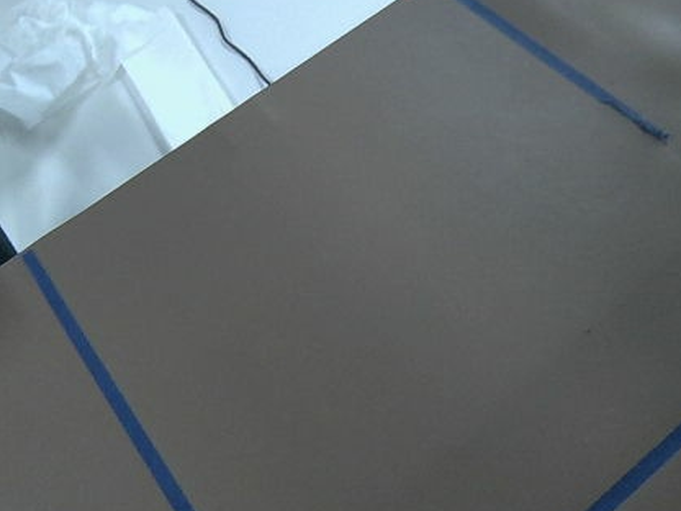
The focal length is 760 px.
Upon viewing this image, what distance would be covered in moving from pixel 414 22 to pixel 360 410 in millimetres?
328

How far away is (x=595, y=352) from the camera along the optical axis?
452 mm

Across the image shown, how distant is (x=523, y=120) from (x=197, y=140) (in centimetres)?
24.4

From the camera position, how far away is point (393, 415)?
45.1 centimetres

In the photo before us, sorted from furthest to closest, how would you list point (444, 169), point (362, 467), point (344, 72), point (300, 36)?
point (300, 36)
point (344, 72)
point (444, 169)
point (362, 467)

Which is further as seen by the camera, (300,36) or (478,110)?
(300,36)

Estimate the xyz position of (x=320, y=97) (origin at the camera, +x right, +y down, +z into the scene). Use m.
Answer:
(-0.016, -0.122, 0.590)

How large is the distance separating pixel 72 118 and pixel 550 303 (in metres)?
0.485

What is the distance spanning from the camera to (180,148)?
0.585 meters

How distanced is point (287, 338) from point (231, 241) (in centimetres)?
8.7

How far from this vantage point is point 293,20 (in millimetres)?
780

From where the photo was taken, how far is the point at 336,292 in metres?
0.499

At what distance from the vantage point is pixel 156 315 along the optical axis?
0.510 m

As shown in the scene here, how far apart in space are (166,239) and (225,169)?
6.9cm

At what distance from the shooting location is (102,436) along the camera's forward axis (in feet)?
1.547

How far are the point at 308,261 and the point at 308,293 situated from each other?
0.025m

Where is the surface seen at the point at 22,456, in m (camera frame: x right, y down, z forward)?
(-0.196, 0.123, 0.472)

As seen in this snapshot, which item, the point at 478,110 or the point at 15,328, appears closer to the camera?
the point at 15,328

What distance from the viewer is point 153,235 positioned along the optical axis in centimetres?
54.5

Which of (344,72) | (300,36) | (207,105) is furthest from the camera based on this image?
(300,36)

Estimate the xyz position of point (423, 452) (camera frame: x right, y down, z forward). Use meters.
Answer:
(0.048, 0.114, 0.437)

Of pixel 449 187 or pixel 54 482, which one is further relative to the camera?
pixel 449 187

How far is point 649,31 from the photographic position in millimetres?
576
